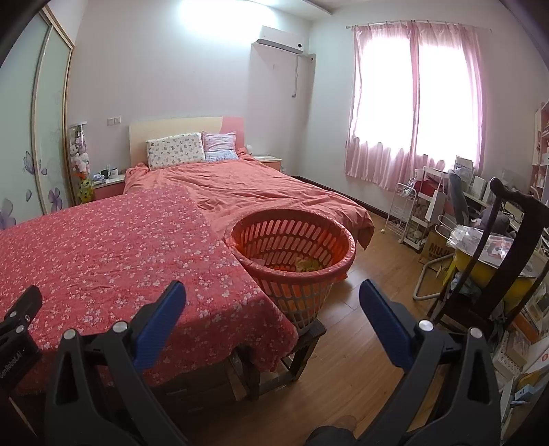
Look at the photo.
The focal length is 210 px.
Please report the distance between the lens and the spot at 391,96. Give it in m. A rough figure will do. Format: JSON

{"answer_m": 1.85}

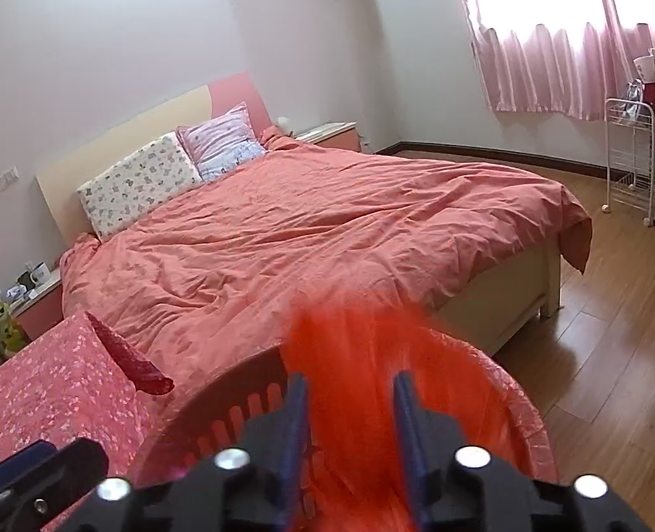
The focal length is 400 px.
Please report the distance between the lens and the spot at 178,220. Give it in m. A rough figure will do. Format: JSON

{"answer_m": 1.73}

